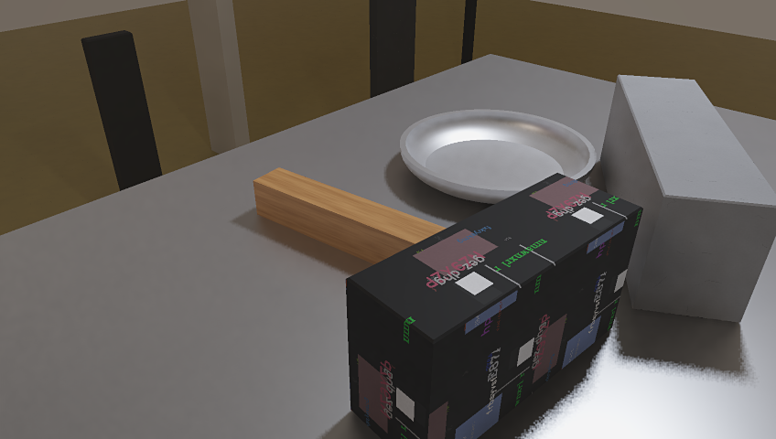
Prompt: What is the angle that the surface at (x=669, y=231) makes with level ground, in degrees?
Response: 90

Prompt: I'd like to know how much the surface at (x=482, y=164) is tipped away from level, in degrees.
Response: 0

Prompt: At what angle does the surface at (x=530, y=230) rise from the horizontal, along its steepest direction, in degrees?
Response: 0

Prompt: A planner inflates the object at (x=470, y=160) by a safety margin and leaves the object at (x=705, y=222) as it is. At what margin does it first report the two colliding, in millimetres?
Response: 9

